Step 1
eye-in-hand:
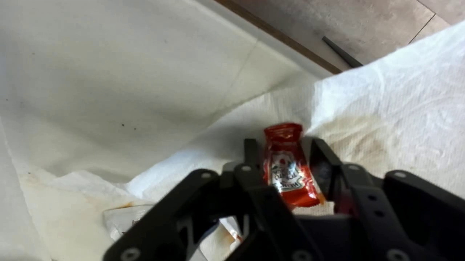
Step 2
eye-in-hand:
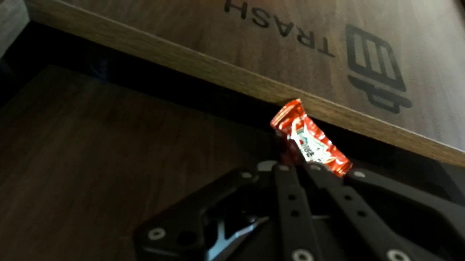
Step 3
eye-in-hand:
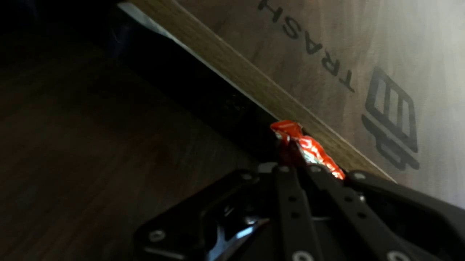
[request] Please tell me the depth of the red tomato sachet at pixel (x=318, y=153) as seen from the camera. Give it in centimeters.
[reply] 13.9
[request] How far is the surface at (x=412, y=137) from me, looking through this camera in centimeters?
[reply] 19.5
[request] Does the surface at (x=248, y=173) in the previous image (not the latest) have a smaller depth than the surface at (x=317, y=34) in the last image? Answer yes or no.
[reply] Yes.
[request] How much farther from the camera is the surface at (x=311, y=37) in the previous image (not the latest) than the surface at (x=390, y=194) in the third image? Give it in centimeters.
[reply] 8.2
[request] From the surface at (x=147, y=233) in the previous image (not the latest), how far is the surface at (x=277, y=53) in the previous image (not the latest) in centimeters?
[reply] 12.8
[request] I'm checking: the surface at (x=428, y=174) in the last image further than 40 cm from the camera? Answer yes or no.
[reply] No.
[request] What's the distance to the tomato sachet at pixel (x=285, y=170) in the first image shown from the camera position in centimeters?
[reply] 16.5
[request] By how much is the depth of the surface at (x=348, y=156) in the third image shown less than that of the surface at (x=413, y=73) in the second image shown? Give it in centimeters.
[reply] 6.0
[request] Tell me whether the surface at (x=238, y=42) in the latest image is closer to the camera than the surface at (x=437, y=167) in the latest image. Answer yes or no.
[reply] Yes.
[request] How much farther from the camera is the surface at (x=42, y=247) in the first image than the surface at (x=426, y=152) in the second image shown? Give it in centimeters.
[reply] 3.5
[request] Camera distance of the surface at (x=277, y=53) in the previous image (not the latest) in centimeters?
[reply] 16.7
